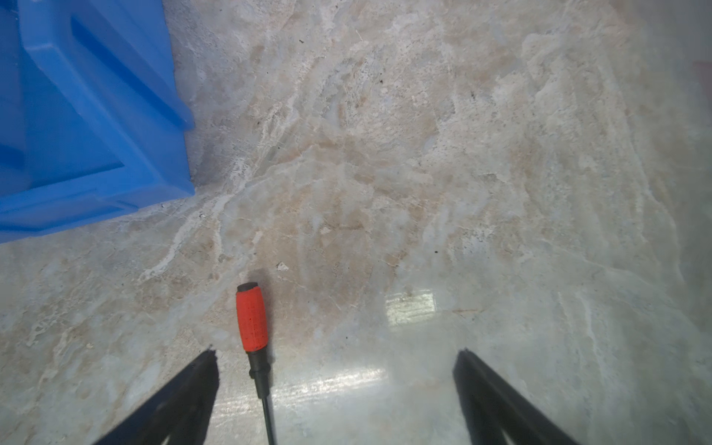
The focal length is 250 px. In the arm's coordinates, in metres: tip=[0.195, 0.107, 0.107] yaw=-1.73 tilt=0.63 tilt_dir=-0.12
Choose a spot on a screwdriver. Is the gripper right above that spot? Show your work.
Screwdriver: at (248, 297)
Spot straight below the gripper: (340, 314)
Gap right in the image ≈ -0.064 m
Gap up in the image ≈ 0.014 m
Image right, in the arm's axes = (cos(yaw), sin(yaw)) = (cos(-1.73), sin(-1.73)) = (-0.159, -0.987)
Image up, in the arm's axes = (-sin(yaw), cos(yaw)) = (0.987, -0.159)
Move = gap right × image right + gap up × image up = -0.064 × (-0.159, -0.987) + 0.014 × (0.987, -0.159) = (0.024, 0.061) m
Target = tip + move = (0.195, 0.107) + (0.024, 0.061) = (0.219, 0.168) m
Distance to move = √(0.024² + 0.061²) = 0.066 m
Lined up (within 0.02 m)? 0.066 ≥ 0.02, so no
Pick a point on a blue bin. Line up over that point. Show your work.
Blue bin: at (95, 116)
Spot straight below the gripper: (340, 314)
Gap right in the image ≈ -0.110 m
Gap up in the image ≈ 0.097 m
Image right, in the arm's axes = (cos(yaw), sin(yaw)) = (cos(-1.73), sin(-1.73)) = (-0.159, -0.987)
Image up, in the arm's axes = (-sin(yaw), cos(yaw)) = (0.987, -0.159)
Move = gap right × image right + gap up × image up = -0.110 × (-0.159, -0.987) + 0.097 × (0.987, -0.159) = (0.113, 0.093) m
Target = tip + move = (0.195, 0.107) + (0.113, 0.093) = (0.308, 0.200) m
Distance to move = √(0.113² + 0.093²) = 0.146 m
Lined up before the move (within 0.02 m)? 0.146 ≥ 0.02, so no
